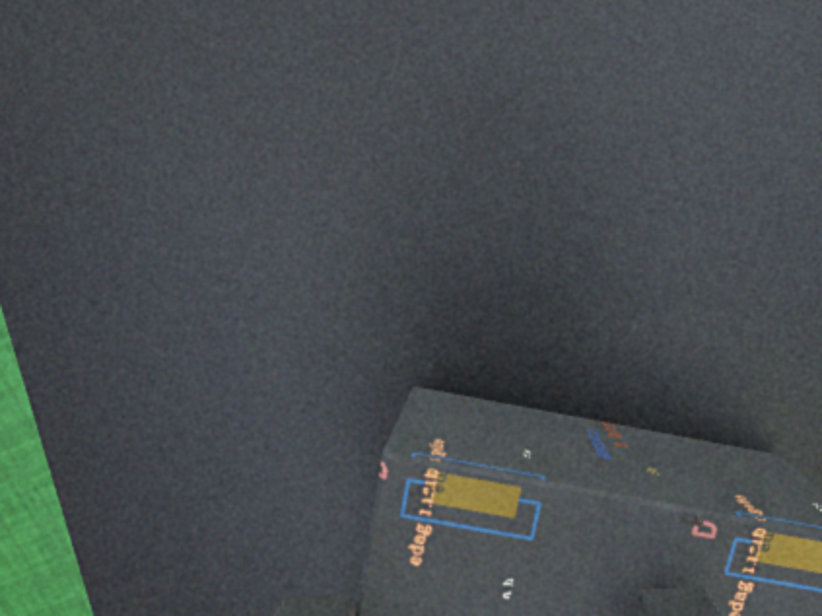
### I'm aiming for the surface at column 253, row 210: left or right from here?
Left.

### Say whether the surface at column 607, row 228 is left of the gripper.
No.

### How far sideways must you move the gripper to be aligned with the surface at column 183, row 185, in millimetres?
Left 67 millimetres.

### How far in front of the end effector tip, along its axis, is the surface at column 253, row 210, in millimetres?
48 millimetres.

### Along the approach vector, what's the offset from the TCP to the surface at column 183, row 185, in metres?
0.049 metres.

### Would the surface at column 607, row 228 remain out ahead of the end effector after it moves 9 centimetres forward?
No.

